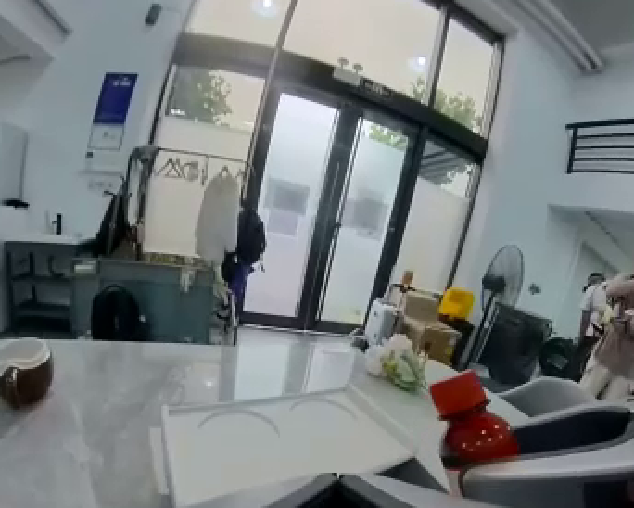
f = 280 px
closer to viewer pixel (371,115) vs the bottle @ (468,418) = bottle @ (468,418)
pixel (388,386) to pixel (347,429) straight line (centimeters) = 31.7
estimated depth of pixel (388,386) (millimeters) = 541
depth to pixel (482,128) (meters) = 3.308
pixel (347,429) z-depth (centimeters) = 26.2
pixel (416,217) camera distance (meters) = 3.208
